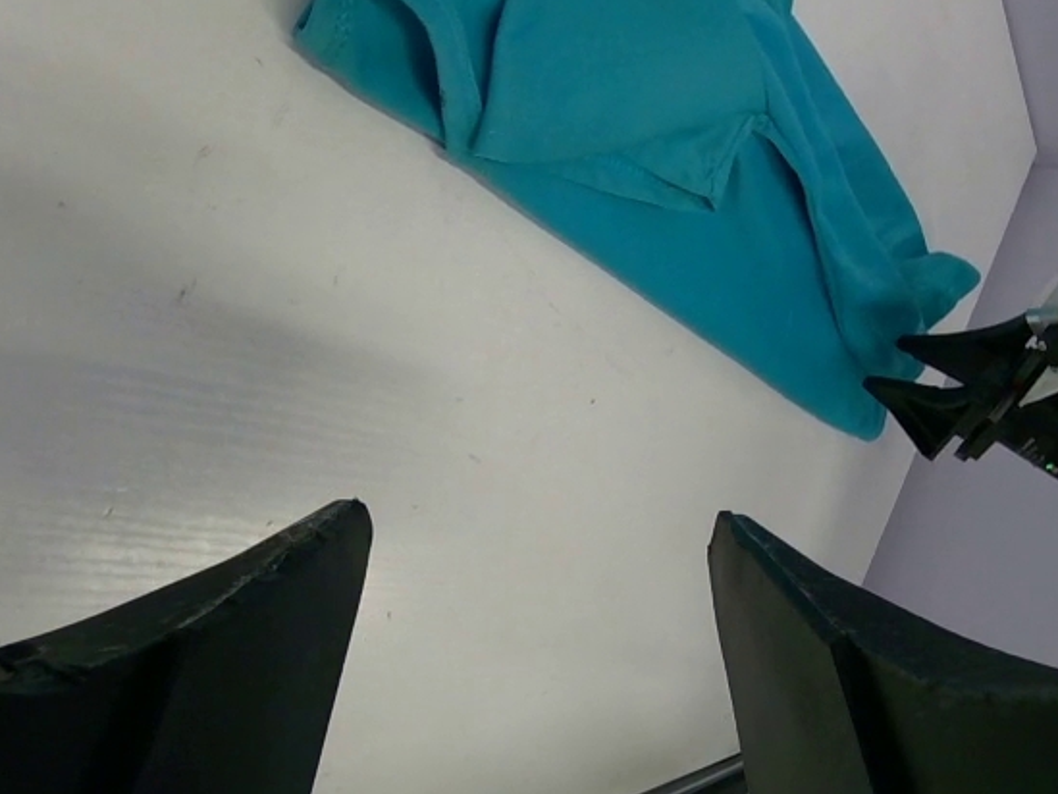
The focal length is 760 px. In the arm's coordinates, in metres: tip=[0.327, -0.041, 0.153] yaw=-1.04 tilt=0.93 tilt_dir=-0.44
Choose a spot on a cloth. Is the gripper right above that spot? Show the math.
Cloth: at (654, 112)
Where the gripper would land: (215, 365)
Gap right in the picture ≈ 0.173 m
Gap up in the picture ≈ 0.073 m
Picture right, in the arm's axes = (cos(yaw), sin(yaw)) = (cos(-1.04), sin(-1.04)) = (0.506, -0.862)
Picture up, in the arm's axes = (-sin(yaw), cos(yaw)) = (0.862, 0.506)
Move = gap right × picture right + gap up × picture up = 0.173 × (0.506, -0.862) + 0.073 × (0.862, 0.506) = (0.150, -0.112) m
New position = tip + move = (0.327, -0.041) + (0.150, -0.112) = (0.477, -0.153) m
Length of the move = √(0.150² + (-0.112)²) = 0.187 m
Lined up (within 0.02 m)? 0.187 ≥ 0.02, so no
